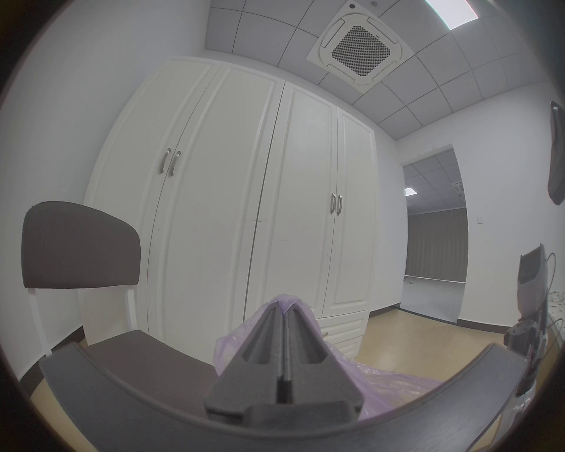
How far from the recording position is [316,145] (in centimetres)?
76.3

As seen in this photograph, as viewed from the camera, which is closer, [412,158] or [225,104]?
[225,104]

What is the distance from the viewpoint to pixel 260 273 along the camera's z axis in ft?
2.00

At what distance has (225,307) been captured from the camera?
1.791 ft

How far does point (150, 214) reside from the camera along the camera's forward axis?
0.46 metres

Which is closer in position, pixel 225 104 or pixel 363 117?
pixel 225 104

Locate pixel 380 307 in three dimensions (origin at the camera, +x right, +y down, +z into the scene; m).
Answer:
(1.343, 1.104, 1.699)

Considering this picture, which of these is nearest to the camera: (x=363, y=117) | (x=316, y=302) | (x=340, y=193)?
(x=316, y=302)

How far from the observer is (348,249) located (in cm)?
79.4

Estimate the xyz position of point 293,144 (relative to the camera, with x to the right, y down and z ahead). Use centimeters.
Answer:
(5.5, -41.3, 70.9)

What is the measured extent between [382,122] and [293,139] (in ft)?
7.91

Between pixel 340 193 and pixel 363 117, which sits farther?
pixel 363 117

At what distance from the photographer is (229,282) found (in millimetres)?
562

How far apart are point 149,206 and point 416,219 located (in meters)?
7.99

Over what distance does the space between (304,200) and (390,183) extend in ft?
6.67

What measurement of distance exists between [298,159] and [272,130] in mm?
194

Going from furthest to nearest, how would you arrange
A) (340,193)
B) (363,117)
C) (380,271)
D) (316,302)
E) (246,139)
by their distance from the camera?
(363,117) → (380,271) → (340,193) → (316,302) → (246,139)

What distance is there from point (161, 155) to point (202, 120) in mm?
239

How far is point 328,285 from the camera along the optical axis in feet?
2.40

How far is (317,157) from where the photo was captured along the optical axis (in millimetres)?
758

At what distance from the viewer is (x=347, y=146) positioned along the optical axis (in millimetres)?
858

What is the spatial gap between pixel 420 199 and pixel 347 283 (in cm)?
589.0

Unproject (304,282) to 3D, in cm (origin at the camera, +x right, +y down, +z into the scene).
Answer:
(10.3, 26.0, 68.2)
